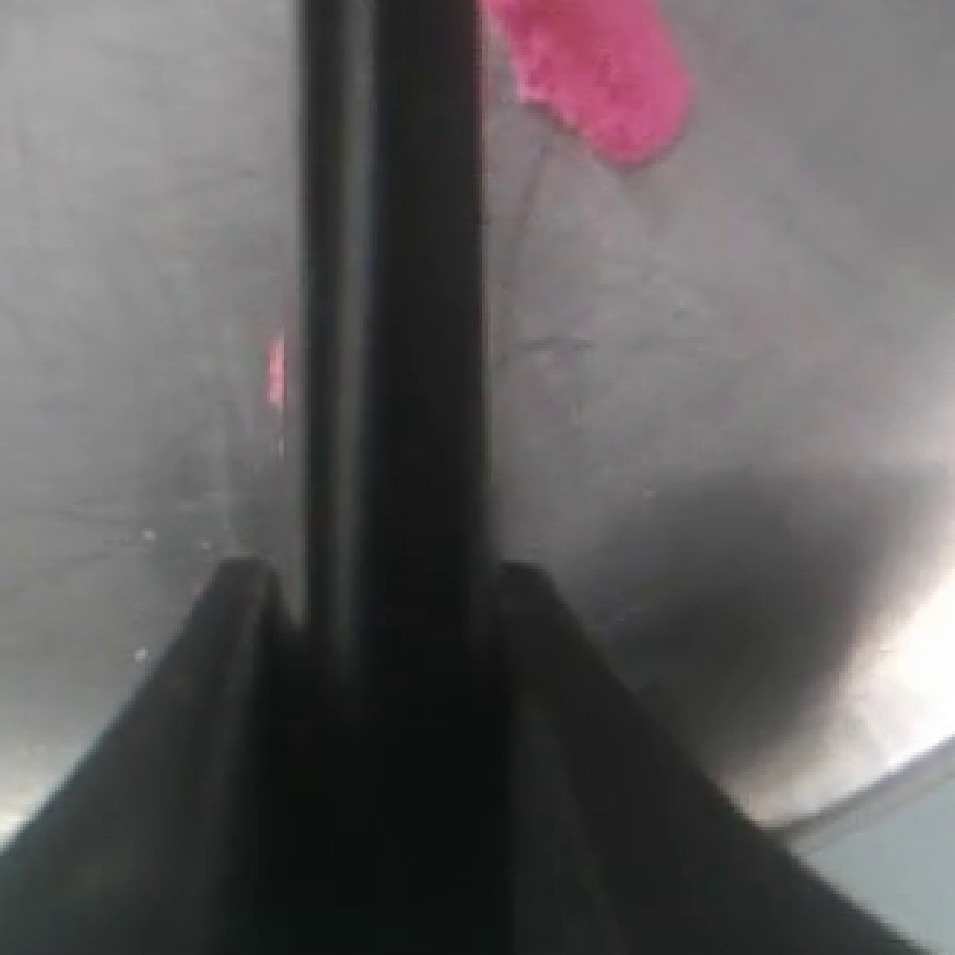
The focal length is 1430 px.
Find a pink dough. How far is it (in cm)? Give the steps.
Pixel: (576, 18)
Opposite edges: (518, 78), (657, 12)
Apparent size = √((657 − 518)² + (78 − 12)²) = 154 px
Actual size ≈ 1.3 cm
Distance from the camera = focal length × actual size ÷ apparent size = 1430 × 1.3 ÷ 154 = 12.1 cm
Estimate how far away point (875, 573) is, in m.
0.13
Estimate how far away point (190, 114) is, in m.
0.13
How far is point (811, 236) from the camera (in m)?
0.13
